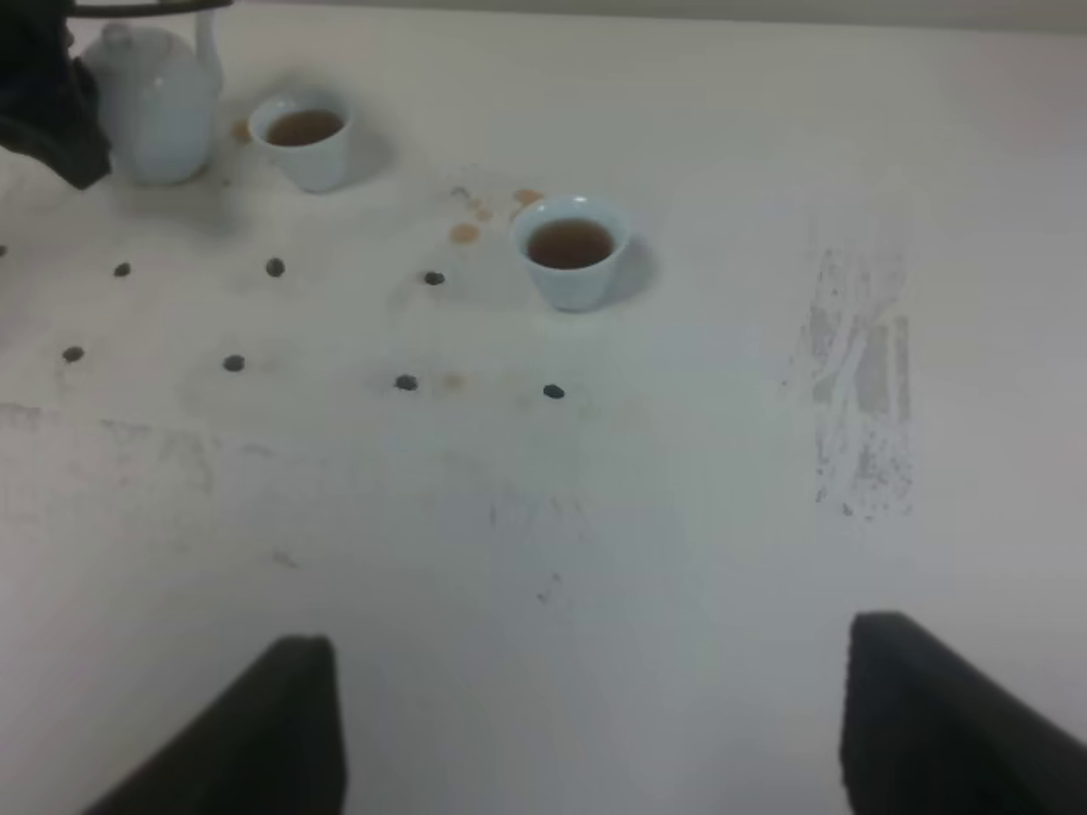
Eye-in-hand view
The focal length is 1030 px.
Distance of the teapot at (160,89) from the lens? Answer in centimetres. 56.8 centimetres.
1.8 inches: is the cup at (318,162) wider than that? Yes
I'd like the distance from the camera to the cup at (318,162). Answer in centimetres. The cup at (318,162) sits about 58.6 centimetres away.
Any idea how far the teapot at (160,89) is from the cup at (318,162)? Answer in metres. That's roughly 0.090 metres.
